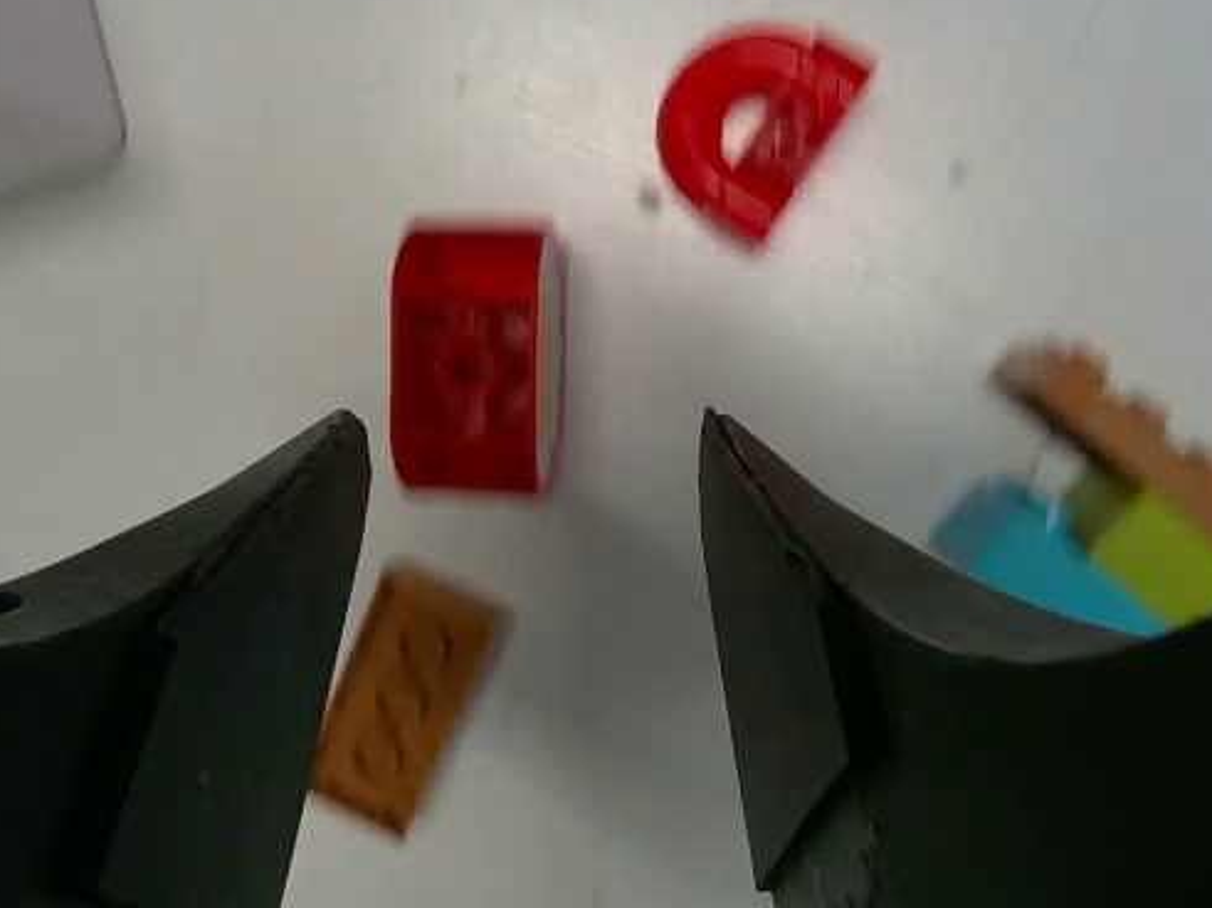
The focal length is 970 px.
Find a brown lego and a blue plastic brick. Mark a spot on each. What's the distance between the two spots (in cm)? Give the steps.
Brown lego: at (428, 637), depth ≈ 24.1 cm
Blue plastic brick: at (1003, 531), depth ≈ 20.1 cm
Gap in the image plane ≈ 13.1 cm
Depth gap = 24.1 - 20.1 = 4.0 cm
Total distance = √(gap in the image plane² + depth gap²) = √(13.1² + 4.0²) = 13.7 cm
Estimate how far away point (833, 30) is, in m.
0.23
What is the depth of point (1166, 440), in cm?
19.6
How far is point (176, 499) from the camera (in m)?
0.26
